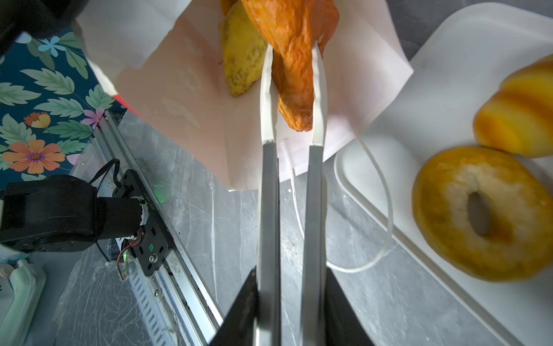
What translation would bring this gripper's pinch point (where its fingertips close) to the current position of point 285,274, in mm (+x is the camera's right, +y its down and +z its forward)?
(-4, 73, 144)

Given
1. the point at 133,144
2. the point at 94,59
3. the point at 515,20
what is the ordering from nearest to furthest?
the point at 94,59
the point at 515,20
the point at 133,144

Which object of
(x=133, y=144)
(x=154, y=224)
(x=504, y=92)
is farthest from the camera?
(x=133, y=144)

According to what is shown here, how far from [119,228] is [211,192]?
0.513 feet

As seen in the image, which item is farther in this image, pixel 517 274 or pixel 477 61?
pixel 477 61

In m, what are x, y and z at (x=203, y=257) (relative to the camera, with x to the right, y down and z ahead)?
(-0.130, 0.128, 0.294)

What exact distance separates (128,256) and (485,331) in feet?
1.579

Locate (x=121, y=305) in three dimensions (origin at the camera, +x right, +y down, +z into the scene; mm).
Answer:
(-295, 227, 341)

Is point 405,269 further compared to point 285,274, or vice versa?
point 285,274

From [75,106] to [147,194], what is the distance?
311 mm

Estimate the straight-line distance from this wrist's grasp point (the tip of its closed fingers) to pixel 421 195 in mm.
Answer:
133

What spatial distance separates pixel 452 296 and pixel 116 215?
1.443 ft

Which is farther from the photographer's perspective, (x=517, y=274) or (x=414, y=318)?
(x=414, y=318)

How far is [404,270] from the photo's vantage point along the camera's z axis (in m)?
0.191

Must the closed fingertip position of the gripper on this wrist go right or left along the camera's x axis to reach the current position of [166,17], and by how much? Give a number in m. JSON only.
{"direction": "left", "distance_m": 0.071}

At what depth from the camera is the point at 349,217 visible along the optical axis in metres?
0.219

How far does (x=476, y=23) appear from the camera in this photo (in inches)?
7.70

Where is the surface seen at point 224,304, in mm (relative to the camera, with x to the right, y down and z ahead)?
(-90, 176, 266)

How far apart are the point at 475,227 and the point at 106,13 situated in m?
0.275

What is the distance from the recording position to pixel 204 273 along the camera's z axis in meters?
0.288

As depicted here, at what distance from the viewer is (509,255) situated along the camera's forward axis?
0.136m

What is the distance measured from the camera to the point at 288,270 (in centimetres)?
23.7

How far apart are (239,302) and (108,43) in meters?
0.142

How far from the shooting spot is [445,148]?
19.1cm

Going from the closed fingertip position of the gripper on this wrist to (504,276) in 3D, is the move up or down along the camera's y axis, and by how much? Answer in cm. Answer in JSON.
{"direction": "down", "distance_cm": 2.2}

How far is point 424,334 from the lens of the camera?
0.580 ft

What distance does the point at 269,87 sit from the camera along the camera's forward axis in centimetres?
12.1
